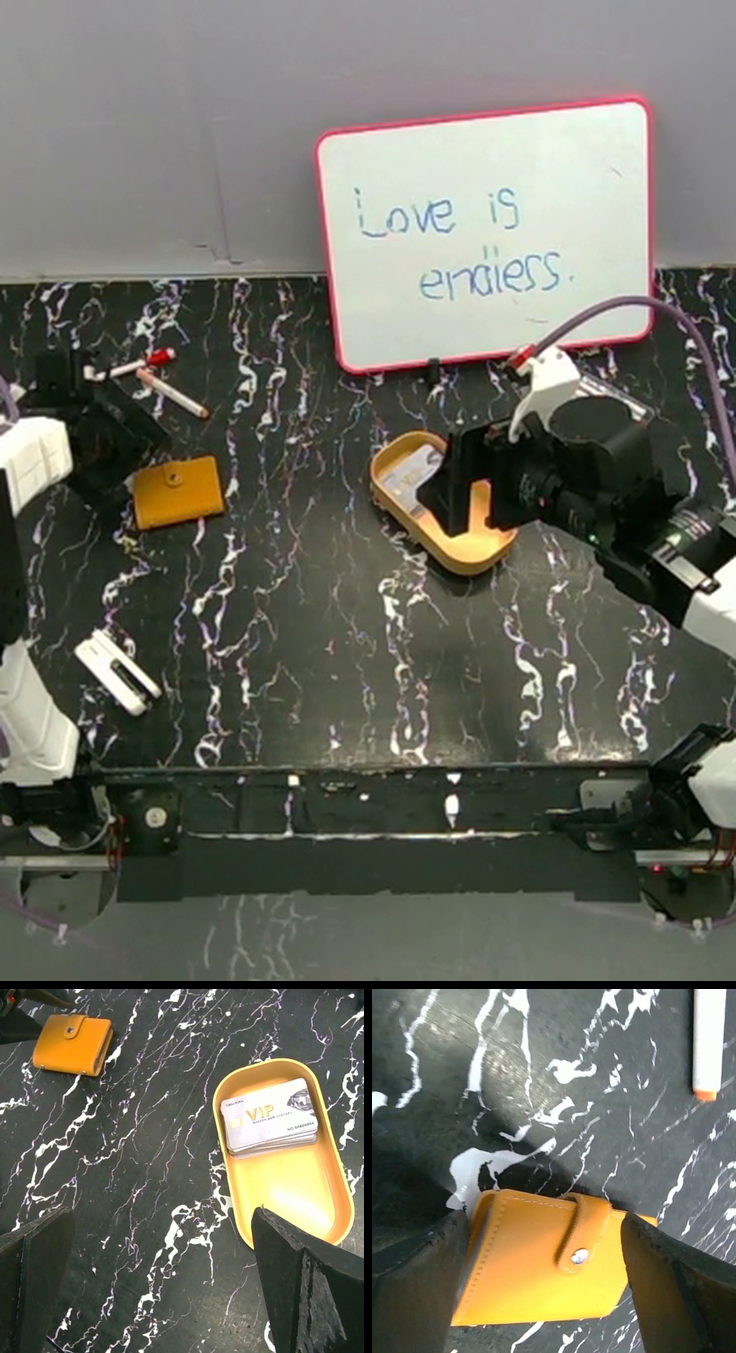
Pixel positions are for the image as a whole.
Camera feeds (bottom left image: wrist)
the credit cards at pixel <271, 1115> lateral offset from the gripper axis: right: 10.3 cm
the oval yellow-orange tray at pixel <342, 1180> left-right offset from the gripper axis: right: 15.3 cm
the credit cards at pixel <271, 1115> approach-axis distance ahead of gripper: 17.4 cm
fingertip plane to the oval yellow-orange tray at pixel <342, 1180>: 9.8 cm
